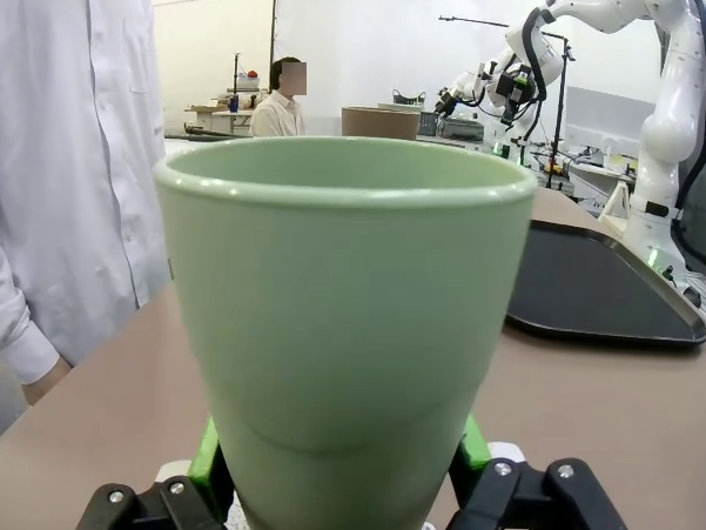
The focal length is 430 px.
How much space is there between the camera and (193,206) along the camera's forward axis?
63 millimetres

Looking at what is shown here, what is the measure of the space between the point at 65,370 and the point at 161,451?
415mm

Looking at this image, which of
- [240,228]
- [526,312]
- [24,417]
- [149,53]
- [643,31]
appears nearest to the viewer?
[240,228]

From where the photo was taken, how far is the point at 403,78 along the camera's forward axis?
277.0cm

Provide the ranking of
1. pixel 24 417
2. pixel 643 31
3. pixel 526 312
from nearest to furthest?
pixel 24 417, pixel 526 312, pixel 643 31

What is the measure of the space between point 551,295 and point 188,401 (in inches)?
14.50

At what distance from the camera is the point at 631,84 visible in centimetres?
225.4

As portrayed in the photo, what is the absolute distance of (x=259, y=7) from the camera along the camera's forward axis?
2.928m

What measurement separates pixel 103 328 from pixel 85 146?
0.851 feet

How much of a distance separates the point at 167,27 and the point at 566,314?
3966mm

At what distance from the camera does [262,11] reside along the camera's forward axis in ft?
9.626

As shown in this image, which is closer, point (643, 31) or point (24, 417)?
point (24, 417)

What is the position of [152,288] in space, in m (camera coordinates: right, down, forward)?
(-0.327, 0.037, 0.642)

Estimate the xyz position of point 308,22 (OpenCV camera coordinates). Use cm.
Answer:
(-30.6, -171.8, 268.3)

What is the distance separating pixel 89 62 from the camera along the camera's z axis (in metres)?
0.466

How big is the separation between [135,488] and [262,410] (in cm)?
16.5

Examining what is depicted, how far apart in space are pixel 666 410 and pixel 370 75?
288.9 centimetres

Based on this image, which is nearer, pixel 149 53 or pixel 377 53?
pixel 149 53

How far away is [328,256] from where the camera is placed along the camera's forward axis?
61mm

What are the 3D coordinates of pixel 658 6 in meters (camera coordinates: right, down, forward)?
(0.633, -0.537, 0.595)

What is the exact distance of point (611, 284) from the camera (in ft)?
1.529

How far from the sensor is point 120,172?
55.0 centimetres
